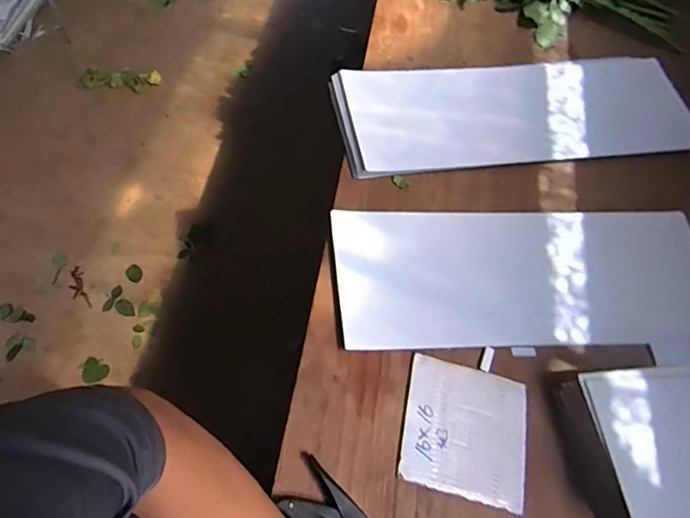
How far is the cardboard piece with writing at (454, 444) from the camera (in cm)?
59.4
